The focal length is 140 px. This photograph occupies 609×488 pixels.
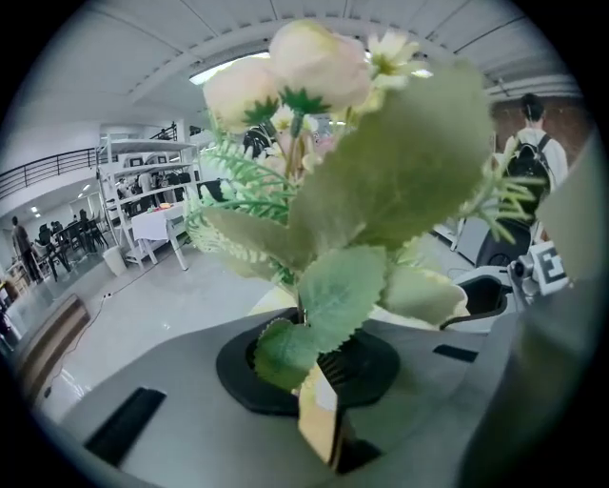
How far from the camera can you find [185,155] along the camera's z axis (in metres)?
2.48

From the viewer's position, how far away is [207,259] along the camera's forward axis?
1720 mm

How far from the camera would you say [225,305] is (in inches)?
43.02

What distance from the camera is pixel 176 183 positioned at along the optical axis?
2178mm

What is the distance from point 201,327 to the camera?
873 mm

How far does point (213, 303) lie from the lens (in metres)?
1.09

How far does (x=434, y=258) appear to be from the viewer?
1.59 meters

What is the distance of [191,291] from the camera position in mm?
1202

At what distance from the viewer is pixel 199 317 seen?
945mm
